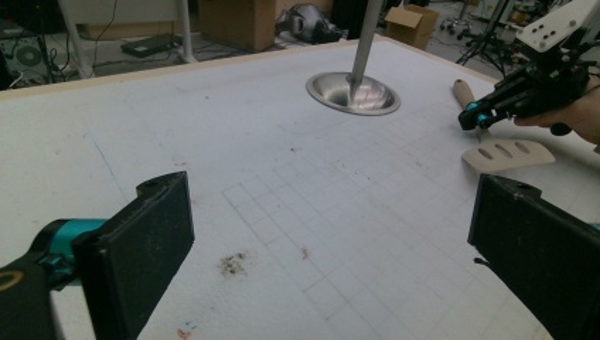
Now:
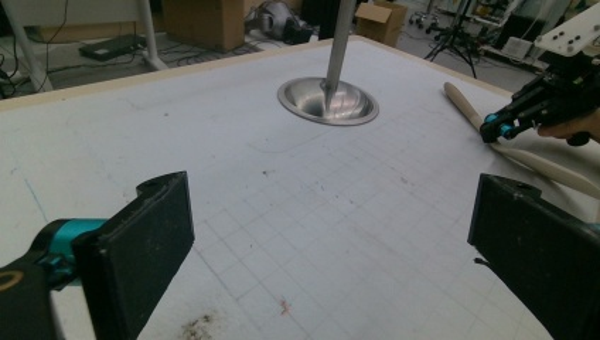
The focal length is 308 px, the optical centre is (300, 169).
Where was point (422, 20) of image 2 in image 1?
[454, 26]
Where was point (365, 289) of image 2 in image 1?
[376, 247]
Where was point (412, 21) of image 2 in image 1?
[443, 27]
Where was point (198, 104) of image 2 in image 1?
[235, 90]
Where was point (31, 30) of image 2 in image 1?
[80, 28]
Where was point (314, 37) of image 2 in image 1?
[343, 39]
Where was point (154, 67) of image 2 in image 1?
[189, 64]
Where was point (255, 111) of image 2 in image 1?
[285, 98]
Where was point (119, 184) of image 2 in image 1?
[169, 151]
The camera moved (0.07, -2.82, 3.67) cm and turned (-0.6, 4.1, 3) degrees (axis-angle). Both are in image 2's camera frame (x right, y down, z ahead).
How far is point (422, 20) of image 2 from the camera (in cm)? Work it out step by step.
Same point in image 1: (454, 26)
Lens distortion: small
Corrected for the turn = (454, 26) rotated by (0.6, -4.1, -3) degrees = (421, 20)
Shift in x = 421 − 422 = -1 px, too small to triangulate
Estimated depth ≈ 339.3 cm
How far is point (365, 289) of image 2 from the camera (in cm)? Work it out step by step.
Same point in image 1: (376, 247)
Lens distortion: small
Corrected for the turn = (376, 247) rotated by (0.6, -4.1, -3) degrees = (357, 239)
Shift in y = 239 − 289 = -50 px
Pixels from centre = 239 − 169 = 70 px
Depth = (focal length × move down − pixels from centre × move ahead) / shift = (308 × (-2.82) − 70 × 3.67) / (-50) = (-868.56 − 256.9) / (-50) = -1125.46 / (-50) = 22.5 cm
